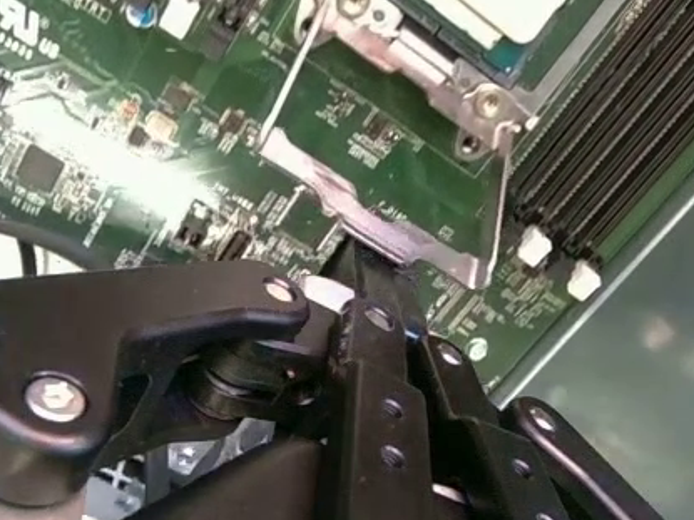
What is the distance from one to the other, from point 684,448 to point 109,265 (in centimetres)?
17.0

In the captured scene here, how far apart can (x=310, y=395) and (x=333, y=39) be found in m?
0.11

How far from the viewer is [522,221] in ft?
0.65

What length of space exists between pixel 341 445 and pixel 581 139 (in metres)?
0.15

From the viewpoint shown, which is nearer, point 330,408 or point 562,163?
point 330,408

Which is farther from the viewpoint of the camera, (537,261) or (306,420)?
(537,261)

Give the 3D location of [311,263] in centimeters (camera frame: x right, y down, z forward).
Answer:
(-1.1, 0.1, 21.2)

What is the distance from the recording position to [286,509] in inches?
2.98

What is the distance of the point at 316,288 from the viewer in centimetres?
14.2

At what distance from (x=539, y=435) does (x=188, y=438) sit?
60mm

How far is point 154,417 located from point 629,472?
0.13 metres

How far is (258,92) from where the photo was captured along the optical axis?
0.19 metres

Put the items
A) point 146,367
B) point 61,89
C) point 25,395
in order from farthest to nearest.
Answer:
point 61,89 → point 146,367 → point 25,395

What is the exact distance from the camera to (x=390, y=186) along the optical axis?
0.20 metres

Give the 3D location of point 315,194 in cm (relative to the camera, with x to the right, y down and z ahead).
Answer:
(-1.0, -2.0, 20.4)

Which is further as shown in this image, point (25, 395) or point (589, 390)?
point (589, 390)

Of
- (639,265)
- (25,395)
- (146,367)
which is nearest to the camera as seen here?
(25,395)

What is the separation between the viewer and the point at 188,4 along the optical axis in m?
0.16

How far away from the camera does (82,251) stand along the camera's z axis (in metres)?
0.19

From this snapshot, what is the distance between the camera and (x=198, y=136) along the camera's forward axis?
194mm

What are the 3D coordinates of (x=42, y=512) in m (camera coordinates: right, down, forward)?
(-0.032, 0.027, 0.067)

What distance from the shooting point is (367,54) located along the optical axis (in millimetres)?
187
